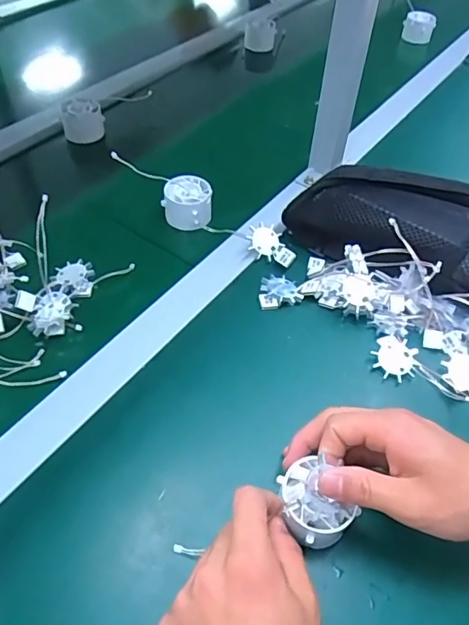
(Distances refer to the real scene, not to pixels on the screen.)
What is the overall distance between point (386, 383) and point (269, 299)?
0.13m

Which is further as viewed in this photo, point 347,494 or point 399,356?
point 399,356

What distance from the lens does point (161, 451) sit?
374 mm

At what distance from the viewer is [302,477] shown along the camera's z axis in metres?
0.33

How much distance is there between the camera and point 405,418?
30.5 centimetres

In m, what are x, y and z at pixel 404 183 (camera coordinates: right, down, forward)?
(0.164, -0.125, 0.478)

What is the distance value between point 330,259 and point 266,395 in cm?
16.3

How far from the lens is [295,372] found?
0.43 m

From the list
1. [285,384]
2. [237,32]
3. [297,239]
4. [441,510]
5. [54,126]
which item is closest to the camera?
[441,510]

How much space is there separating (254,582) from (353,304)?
0.26 metres

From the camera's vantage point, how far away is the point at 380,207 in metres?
0.48

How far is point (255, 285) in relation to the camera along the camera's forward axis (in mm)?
469

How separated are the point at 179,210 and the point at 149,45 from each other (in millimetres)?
1553

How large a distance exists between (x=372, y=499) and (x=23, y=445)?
0.805ft

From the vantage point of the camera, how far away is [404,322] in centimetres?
45.1

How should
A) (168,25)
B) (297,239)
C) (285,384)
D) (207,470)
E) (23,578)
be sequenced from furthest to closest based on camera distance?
(168,25) > (297,239) > (285,384) > (207,470) > (23,578)

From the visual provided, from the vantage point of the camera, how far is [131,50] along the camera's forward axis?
1.81 meters

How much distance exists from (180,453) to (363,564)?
0.15 meters

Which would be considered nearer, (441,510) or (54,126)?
(441,510)

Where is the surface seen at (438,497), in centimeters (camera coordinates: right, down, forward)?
(11.6, 10.6, 28.2)

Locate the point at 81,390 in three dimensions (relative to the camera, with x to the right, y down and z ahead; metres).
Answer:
(-0.121, 0.062, 0.391)

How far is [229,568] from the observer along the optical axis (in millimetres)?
259
